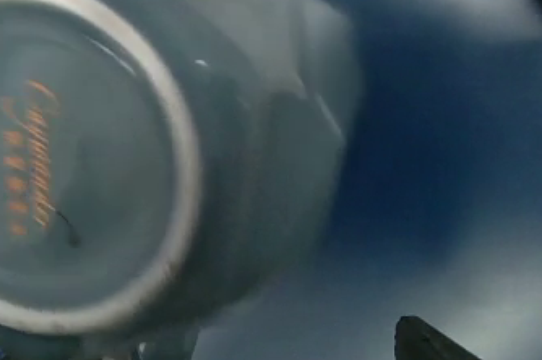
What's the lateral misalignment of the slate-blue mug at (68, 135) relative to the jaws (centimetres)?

left by 2.2

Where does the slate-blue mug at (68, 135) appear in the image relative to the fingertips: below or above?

above

